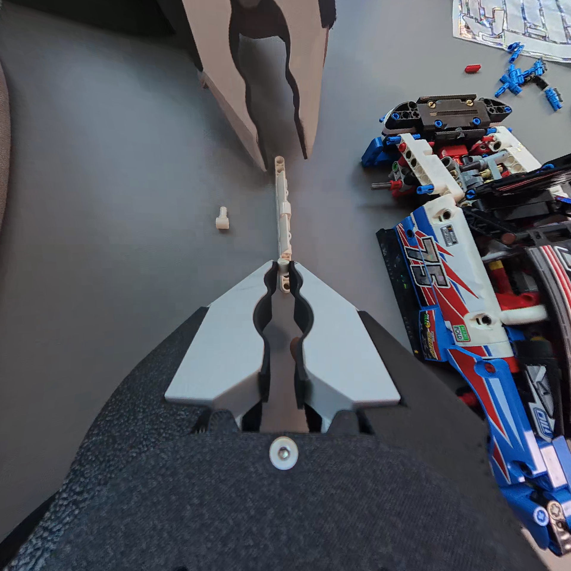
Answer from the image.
[request] What is the distance between the camera and the spot at <85, 110> in centimetres? Round it. Reply in plain English.
[reply] About 18 centimeters from the camera.
[request] What's the distance to the spot at <378, 213> from the camera position in centimetres? Round it. Reply in plain English.
[reply] Maybe 19 centimeters.
[request] Which one is closer up, the spot at <88, 13> or the spot at <53, 401>? Reply in plain English.
[reply] The spot at <53, 401> is in front.
[request] Which one is more distant from the lens: the spot at <288, 241> or the spot at <173, 413>? Reply in plain English.
[reply] The spot at <288, 241>.
[request] Tell me the distance from the camera to the spot at <36, 237>. (Unit: centimetres) Round it. Reply in plain English.
[reply] Somewhere near 15 centimeters.
[request] The spot at <88, 13> from the spot at <85, 110>, distance in centimetres? Round it. Reply in plain English.
[reply] 8 centimeters or so.
